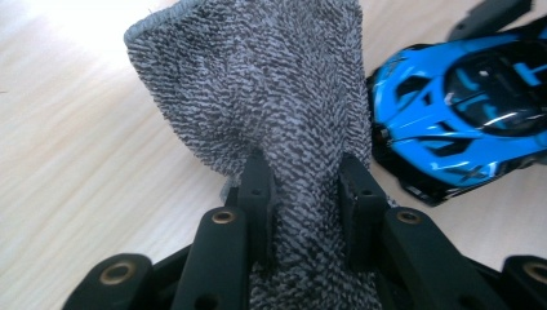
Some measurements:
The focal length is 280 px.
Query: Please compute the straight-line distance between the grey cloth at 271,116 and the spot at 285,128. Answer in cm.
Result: approx. 0.7 centimeters
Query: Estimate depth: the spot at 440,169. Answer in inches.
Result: approx. 4.2 inches
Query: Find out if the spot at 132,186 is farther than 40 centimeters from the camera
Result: nope
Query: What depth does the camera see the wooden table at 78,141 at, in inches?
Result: approx. 7.4 inches
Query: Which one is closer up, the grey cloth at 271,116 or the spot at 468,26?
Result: the grey cloth at 271,116
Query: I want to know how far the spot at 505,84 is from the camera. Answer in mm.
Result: approx. 119 millimeters
